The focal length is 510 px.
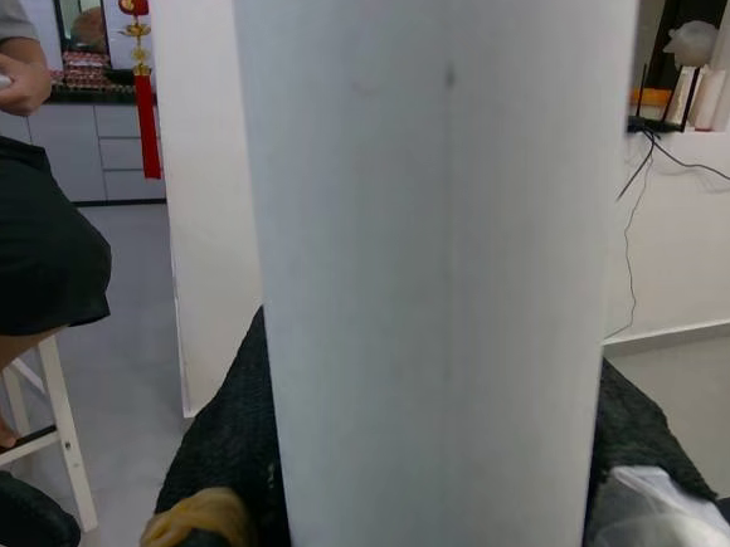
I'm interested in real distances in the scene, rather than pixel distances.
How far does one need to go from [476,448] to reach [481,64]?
0.041 metres

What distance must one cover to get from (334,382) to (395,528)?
1.8 cm

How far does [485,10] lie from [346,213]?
0.077 ft

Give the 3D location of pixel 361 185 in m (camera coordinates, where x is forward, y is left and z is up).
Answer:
(0.053, 0.000, 0.009)

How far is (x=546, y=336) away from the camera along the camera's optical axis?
0.057 meters

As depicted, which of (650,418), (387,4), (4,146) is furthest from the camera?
(4,146)

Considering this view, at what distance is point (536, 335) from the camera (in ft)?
0.185

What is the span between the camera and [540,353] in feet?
0.188

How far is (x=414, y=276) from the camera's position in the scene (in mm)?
54

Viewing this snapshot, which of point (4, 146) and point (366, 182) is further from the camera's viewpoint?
point (4, 146)

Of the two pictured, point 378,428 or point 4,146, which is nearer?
point 378,428

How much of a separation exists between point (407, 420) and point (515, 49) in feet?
0.132

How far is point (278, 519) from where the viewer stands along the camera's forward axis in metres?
0.063

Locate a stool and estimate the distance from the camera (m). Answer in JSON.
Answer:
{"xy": [67, 447], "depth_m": 1.094}

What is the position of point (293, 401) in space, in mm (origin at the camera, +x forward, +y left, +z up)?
(61, 9, -15)

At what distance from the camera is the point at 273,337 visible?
0.063m

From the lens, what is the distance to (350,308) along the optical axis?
5.7cm

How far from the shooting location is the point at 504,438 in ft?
0.192
